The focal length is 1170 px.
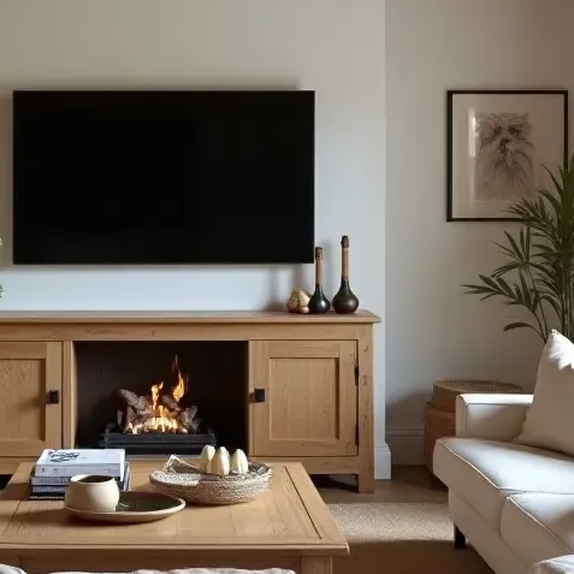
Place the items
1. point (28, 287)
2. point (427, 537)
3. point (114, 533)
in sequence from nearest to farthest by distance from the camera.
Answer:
point (114, 533) < point (427, 537) < point (28, 287)

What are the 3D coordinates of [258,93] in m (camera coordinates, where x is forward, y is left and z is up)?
(5.62, 0.14, 0.94)

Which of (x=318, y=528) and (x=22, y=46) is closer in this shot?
(x=318, y=528)

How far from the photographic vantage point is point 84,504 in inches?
126

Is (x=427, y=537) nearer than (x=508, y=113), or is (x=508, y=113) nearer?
(x=427, y=537)

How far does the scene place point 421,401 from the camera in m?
6.21

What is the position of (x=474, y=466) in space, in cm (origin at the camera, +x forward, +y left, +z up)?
(397, -61, -59)

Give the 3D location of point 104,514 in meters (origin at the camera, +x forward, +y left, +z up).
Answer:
(3.20, 0.50, -0.63)

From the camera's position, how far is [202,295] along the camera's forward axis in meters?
5.69

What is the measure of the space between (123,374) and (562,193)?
7.49ft

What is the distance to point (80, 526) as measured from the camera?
318 centimetres

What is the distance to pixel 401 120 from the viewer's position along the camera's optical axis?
6146 mm

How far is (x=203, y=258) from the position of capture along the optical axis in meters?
5.65

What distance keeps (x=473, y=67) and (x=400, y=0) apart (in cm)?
52

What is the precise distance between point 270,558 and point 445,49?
12.2ft

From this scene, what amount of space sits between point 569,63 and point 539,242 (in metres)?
0.94

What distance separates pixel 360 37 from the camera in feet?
18.8

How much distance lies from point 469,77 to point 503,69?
0.18 m

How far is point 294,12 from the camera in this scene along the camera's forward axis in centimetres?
568

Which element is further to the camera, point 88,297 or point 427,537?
point 88,297

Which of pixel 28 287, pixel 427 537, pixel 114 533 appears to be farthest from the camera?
pixel 28 287

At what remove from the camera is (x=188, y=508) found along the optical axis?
343cm

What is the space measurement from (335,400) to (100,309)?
1198 mm
